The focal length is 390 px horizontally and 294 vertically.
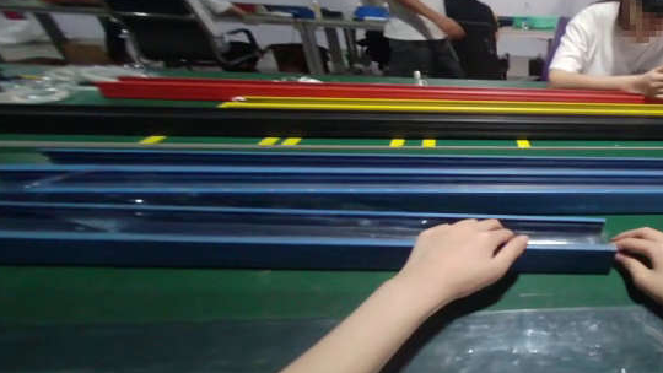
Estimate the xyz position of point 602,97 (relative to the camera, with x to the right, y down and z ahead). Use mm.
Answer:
(585, -284, 760)

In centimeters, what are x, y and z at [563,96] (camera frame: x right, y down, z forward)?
(49.8, -28.6, 80.0)

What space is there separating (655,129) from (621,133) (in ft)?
0.264

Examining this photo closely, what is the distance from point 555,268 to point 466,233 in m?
0.107

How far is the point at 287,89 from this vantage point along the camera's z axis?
1.012 meters

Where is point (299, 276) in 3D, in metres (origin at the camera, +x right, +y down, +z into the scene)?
(-0.026, 0.113, 0.436)

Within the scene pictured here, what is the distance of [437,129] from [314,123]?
0.233m

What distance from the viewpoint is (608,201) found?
0.393m

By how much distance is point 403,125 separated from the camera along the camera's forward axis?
78.6 centimetres

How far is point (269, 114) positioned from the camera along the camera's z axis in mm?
893

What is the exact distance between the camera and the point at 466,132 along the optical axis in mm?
723

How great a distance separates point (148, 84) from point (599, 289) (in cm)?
117.3

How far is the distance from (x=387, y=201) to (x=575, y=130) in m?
0.462

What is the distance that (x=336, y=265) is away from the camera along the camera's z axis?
43.4 cm

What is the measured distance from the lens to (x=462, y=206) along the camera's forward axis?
0.448 m

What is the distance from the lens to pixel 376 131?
2.595 feet

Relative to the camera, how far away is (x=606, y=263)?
31.4 cm
